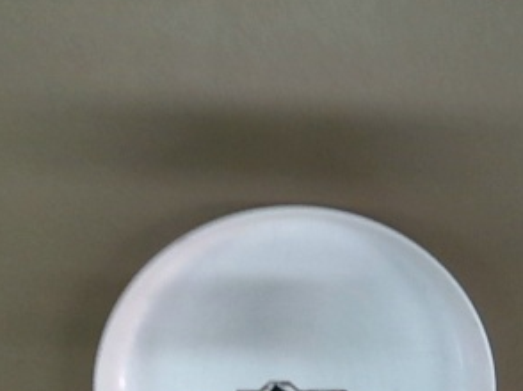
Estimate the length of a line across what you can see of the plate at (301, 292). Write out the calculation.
Actual size ≈ 17.1 cm
Edge pixels: (118, 299), (493, 365)
Size in pixels = sqrt((493 - 118)^2 + (365 - 299)^2) = 381 px
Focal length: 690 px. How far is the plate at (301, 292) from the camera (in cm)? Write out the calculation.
Distance = focal length * actual size / size in pixels = 690 * 17.1 / 381 = 31.0 cm
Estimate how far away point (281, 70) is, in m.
0.304
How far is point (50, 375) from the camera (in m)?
0.338
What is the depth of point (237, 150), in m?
0.312
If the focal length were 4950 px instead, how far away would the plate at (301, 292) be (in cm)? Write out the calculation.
Distance = focal length * actual size / size in pixels = 4950 * 17.1 / 381 = 222.2 cm
